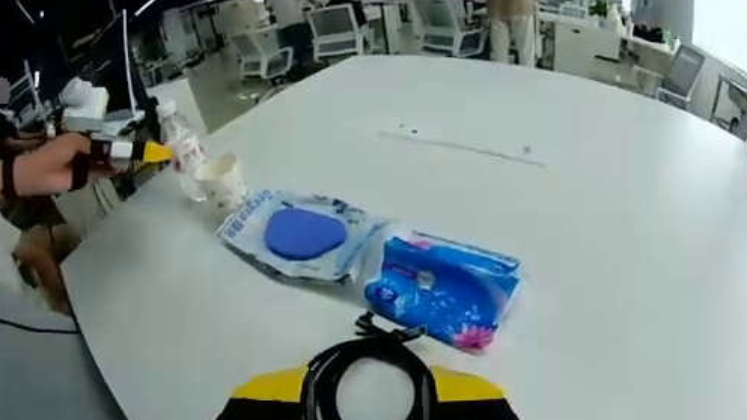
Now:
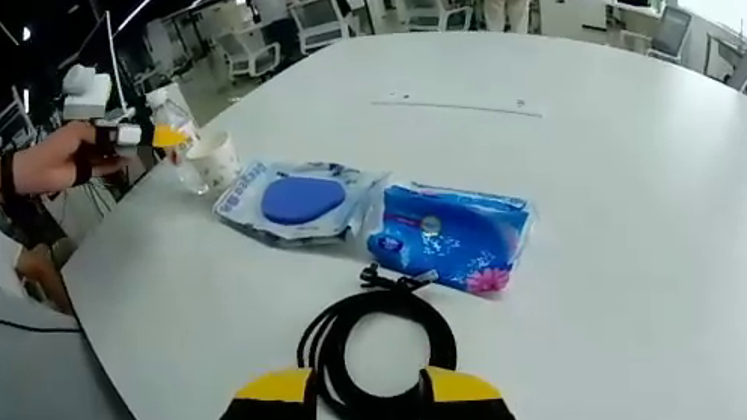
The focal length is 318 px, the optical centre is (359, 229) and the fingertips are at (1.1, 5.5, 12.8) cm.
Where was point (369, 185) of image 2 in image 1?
[371, 230]
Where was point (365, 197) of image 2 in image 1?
[365, 244]
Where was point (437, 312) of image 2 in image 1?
[424, 365]
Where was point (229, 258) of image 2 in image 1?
[231, 284]
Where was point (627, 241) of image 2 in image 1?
[610, 305]
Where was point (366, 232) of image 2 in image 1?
[365, 279]
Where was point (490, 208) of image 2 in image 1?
[482, 268]
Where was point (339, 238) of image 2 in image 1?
[338, 283]
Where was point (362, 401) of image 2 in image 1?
out of view
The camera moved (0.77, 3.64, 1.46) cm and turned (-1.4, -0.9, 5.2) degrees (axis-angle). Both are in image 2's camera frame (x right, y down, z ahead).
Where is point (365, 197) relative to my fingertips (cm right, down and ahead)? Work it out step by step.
In image 1: (365, 244)
Lens distortion: small
With the camera's turn undone = (365, 244) rotated by (1.4, 0.9, -5.2) degrees = (371, 235)
Parallax in y = 235 − 197 = 38 px
Pixels from centre = 235 − 229 = 6 px
Depth = (focal length × move down − pixels from centre × move ahead) ÷ parallax = (318 × 3.64 − 6 × 1.46) ÷ 38 = (1157.52 − 8.76) ÷ 38 = 1148.76 ÷ 38 = 30.2 cm
Right of the camera = (x − centre x) × depth ÷ focal length = (365 − 359) × 30.2 ÷ 318 = 0.6 cm
Down from the camera = (y − centre y) × depth ÷ focal length = (197 − 229) × 30.2 ÷ 318 = -3.0 cm
Offset = (right, down, depth) − fingertips = (0.6, -3.0, 30.2) − (1.1, 5.5, 12.8) = (-0.5, -8.5, 17.4) cm
Between the fingers? no
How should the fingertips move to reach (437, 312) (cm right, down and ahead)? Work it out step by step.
In image 1: (424, 365)
Lens distortion: too large to triangulate
Depth by eye ≈ 22.0 cm
Right of the camera ≈ 5.6 cm
Down from the camera ≈ 6.0 cm
Offset = (right, down, depth) − fingertips = (5.6, 6.0, 22.0) − (1.1, 5.5, 12.8) = (4.5, 0.5, 9.2) cm
Between the fingers? no
